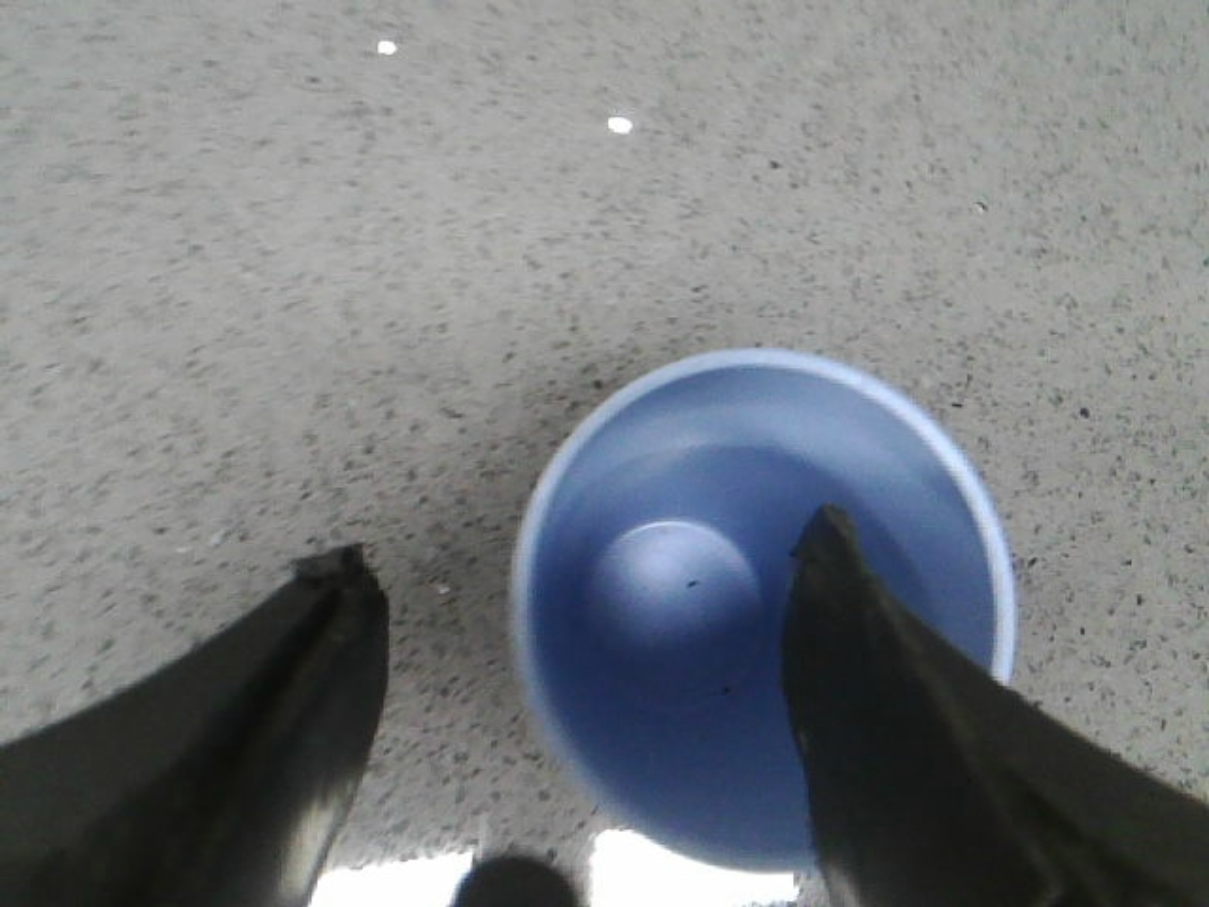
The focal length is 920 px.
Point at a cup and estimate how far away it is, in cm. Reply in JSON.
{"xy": [669, 511], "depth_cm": 24.9}
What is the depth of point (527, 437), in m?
0.256
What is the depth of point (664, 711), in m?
0.238
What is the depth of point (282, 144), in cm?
27.5
